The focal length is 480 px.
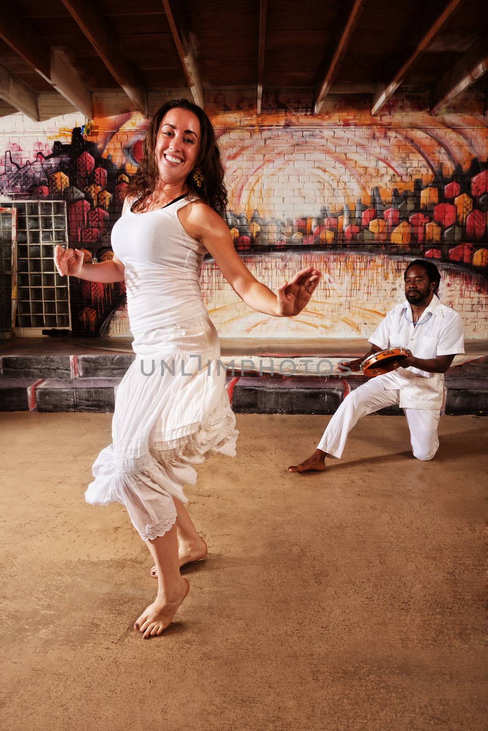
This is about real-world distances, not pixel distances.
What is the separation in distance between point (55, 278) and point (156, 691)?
611cm

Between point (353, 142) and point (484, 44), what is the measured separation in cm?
178

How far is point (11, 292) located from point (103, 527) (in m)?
5.05

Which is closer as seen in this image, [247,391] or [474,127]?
[247,391]

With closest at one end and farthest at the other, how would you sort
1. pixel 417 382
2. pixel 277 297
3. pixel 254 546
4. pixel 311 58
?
1. pixel 277 297
2. pixel 254 546
3. pixel 417 382
4. pixel 311 58

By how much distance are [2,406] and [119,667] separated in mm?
3840

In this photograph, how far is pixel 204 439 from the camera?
60.9 inches

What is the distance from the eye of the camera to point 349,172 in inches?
247

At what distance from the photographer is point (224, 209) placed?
174 centimetres

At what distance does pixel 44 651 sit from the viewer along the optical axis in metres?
1.57

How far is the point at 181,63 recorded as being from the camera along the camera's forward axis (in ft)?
17.3

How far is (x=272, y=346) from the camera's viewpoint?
555 centimetres

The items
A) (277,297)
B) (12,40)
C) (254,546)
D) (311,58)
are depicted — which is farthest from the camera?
(311,58)

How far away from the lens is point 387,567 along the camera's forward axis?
206 centimetres

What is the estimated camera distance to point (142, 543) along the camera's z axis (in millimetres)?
2289

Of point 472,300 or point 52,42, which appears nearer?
point 52,42

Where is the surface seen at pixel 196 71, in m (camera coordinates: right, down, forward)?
(-0.55, -3.39, 5.55)

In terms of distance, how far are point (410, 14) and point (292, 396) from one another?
3706mm

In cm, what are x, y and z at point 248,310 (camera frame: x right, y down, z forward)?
(6, -74, 654)

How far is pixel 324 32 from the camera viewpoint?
4797 mm

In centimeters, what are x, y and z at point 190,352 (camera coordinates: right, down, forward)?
(-17, -4, 153)

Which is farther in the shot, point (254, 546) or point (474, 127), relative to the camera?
point (474, 127)

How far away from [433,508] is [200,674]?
1.67 meters
